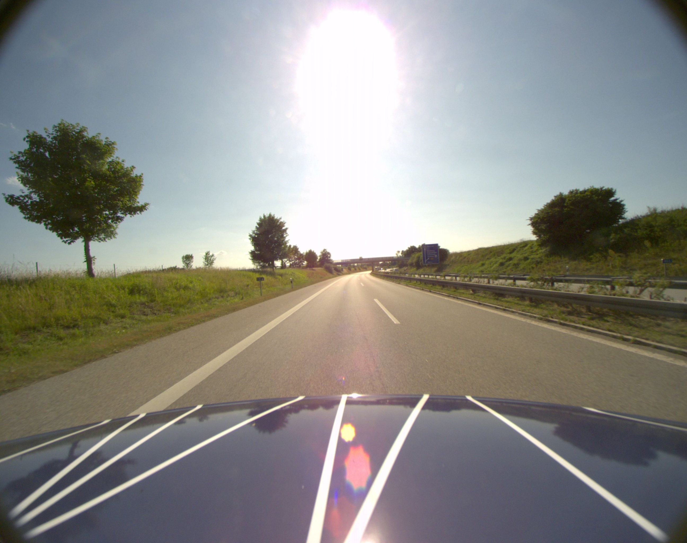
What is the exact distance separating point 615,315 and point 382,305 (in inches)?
288

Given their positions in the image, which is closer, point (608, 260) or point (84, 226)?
point (84, 226)

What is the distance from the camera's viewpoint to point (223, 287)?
18.3 meters

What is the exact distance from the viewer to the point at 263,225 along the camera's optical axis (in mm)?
39540

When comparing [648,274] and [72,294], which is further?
[648,274]

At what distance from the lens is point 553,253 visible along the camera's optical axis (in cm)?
2999

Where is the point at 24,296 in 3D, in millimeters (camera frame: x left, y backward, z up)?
(10533, -7936, -726)

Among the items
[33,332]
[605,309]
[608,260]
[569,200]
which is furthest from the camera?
[569,200]

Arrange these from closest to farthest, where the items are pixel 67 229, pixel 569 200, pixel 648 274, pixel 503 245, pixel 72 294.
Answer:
pixel 72 294, pixel 67 229, pixel 648 274, pixel 569 200, pixel 503 245

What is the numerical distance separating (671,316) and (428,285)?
50.0 ft

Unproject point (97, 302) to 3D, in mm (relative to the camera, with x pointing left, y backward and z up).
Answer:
(9901, -9655, -1115)

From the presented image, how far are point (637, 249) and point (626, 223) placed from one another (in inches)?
142

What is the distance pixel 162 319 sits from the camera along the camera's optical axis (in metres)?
10.6

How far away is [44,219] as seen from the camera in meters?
11.3

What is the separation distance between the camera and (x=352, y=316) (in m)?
8.75

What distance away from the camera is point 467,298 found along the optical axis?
1188cm

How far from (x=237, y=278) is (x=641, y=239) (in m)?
35.4

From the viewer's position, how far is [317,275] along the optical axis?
6174cm

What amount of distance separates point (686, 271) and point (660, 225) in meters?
6.55

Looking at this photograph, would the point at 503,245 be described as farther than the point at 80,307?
Yes

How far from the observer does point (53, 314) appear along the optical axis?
781 centimetres

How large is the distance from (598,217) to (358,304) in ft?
101

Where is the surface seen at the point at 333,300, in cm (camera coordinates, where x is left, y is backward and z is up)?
(67, -1372, -148)
